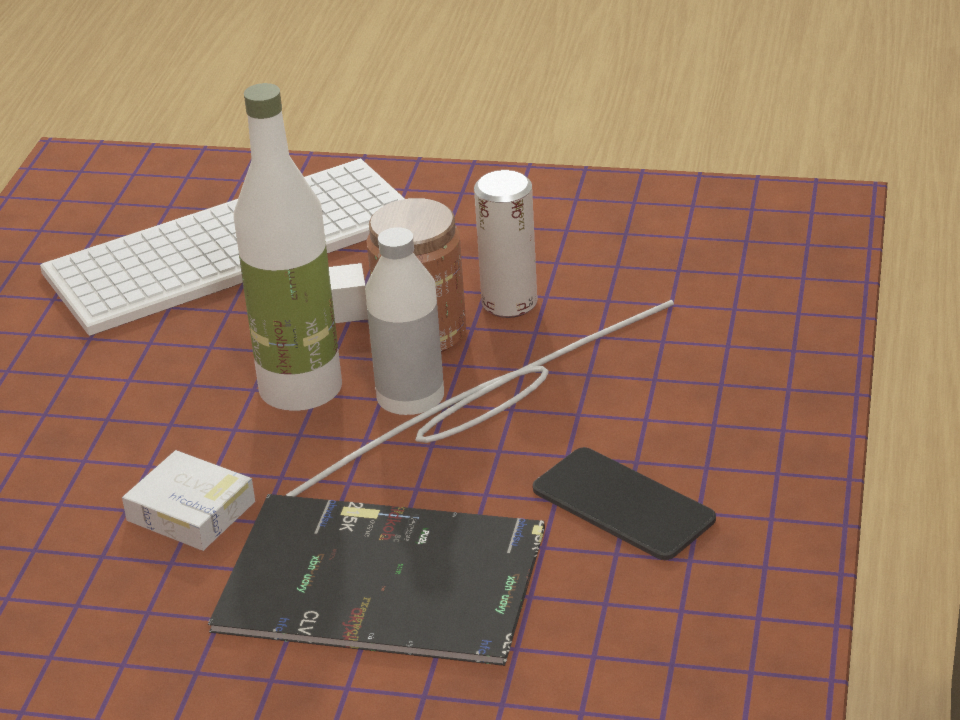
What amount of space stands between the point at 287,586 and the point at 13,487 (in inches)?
11.52

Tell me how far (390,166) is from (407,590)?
67.9cm

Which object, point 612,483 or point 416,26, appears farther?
point 416,26

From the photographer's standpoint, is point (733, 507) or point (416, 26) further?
point (416, 26)

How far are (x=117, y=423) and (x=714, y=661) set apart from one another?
1.974ft

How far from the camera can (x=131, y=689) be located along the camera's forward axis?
5.181ft

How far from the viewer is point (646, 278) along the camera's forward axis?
1.996m

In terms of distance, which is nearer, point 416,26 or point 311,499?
point 311,499

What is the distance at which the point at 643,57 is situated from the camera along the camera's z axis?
3.864 metres

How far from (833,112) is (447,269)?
6.366 feet

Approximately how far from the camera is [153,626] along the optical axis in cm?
163.5

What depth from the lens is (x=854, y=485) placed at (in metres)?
1.728

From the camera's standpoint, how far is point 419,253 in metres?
1.844

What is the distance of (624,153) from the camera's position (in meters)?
3.582

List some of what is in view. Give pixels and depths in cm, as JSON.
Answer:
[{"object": "cube", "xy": [348, 293], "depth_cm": 194.6}]

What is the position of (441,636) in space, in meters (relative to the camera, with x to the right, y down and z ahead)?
(-0.030, 0.212, 1.594)

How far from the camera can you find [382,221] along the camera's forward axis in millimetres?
1869

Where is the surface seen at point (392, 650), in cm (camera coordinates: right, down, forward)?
(-6.7, 22.3, 159.6)
